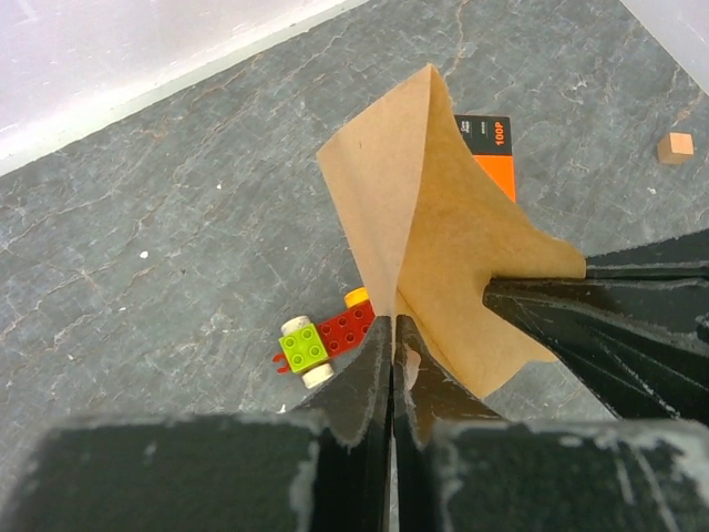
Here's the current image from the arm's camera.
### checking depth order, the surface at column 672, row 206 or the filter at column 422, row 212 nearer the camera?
the filter at column 422, row 212

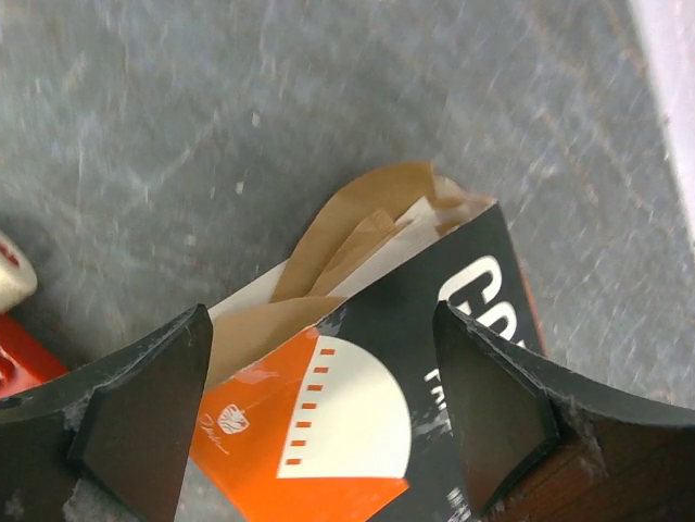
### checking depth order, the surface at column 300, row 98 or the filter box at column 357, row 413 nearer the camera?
the filter box at column 357, row 413

